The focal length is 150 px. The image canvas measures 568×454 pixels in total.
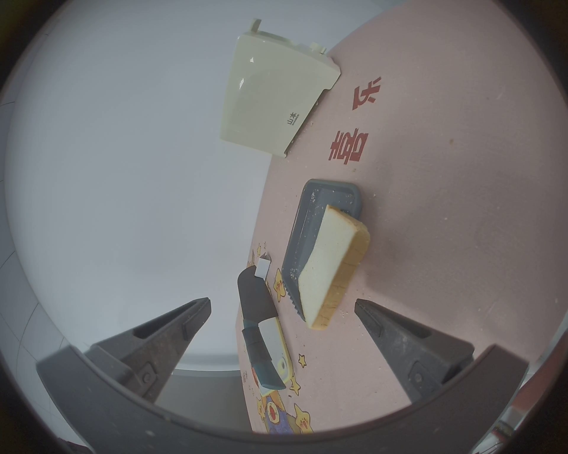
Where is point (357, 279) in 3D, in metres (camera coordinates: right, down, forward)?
(0.064, 0.046, 0.121)

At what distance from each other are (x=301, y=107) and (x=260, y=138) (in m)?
0.11

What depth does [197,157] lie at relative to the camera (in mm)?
417

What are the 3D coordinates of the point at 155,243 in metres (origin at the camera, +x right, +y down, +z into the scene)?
(-0.486, 0.067, 0.479)

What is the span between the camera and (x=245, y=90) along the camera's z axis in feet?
0.63

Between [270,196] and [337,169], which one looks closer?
[337,169]

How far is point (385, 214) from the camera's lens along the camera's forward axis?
0.349 ft

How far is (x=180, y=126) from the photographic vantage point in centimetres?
36.1

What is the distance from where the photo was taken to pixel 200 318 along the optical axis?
0.08 meters

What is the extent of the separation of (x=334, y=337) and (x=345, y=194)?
14.5 cm

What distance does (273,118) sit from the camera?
24.6 cm

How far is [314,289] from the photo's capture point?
0.13 metres

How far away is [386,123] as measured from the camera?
4.16 inches

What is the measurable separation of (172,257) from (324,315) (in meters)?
0.63

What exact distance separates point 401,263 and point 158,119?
2.080ft

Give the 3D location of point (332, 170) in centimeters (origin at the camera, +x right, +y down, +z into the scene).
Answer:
(6.0, -6.8, 17.8)

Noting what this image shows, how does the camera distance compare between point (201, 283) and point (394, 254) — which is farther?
point (201, 283)

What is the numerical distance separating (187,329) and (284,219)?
249 mm

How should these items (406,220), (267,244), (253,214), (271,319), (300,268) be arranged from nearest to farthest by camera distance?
(406,220)
(300,268)
(271,319)
(267,244)
(253,214)

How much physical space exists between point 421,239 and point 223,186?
0.51 m

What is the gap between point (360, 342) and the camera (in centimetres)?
10.2

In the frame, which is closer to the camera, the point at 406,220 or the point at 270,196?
the point at 406,220

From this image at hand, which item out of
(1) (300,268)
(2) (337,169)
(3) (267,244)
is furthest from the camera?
(3) (267,244)
